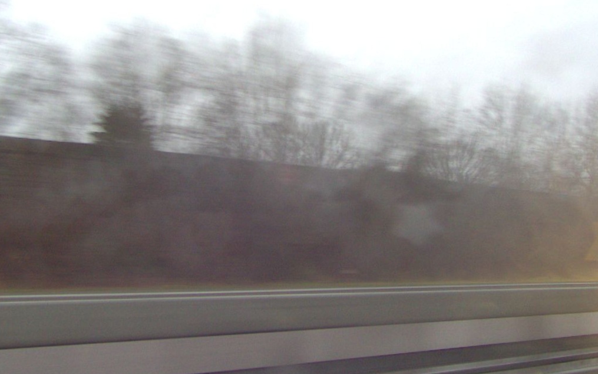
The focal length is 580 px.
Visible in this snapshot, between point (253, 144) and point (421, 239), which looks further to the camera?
point (421, 239)

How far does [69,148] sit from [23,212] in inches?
184

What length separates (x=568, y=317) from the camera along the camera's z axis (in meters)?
4.49

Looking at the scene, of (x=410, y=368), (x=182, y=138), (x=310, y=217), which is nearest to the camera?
(x=410, y=368)

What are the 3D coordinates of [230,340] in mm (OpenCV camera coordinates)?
(-350, 750, 2883)

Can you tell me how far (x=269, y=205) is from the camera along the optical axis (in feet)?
73.7

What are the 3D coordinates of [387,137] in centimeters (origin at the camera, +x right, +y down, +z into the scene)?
(401, -213, 2758)

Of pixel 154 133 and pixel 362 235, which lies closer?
pixel 154 133

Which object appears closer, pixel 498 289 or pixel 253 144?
pixel 498 289

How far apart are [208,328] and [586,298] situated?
3116 mm

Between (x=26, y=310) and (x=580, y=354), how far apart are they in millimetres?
4302

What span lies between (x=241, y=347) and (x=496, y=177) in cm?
3774

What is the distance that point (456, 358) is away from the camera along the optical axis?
15.1ft

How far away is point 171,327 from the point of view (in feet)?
8.28

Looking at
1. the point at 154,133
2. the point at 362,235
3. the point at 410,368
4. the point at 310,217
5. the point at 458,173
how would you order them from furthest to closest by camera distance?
the point at 458,173, the point at 310,217, the point at 362,235, the point at 154,133, the point at 410,368

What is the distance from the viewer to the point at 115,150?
65.6 ft

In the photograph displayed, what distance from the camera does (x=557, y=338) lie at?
4581mm

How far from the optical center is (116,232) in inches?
867

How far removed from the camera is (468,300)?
3755 millimetres

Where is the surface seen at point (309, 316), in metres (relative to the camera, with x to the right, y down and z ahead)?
(0.05, 0.65, 2.99)

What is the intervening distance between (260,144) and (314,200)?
5.55 m

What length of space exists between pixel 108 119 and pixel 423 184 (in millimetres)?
17685

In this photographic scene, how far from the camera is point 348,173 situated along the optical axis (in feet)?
84.6
